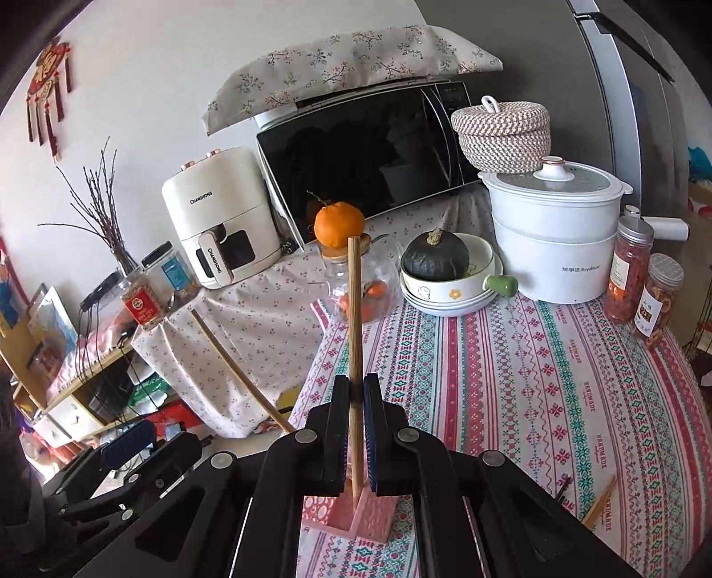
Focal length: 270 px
camera range to the point at (x=250, y=446) (mm): 691
the point at (x=539, y=164) z distance from camera (mm): 304
more remote of the point at (x=210, y=434) and the point at (x=479, y=394): point at (x=210, y=434)
the point at (x=186, y=160) vs the point at (x=533, y=202) depth delta (mm): 343
the point at (x=183, y=199) depth (mm): 454
the point at (x=533, y=202) distance from the point at (x=250, y=446) (mm): 859
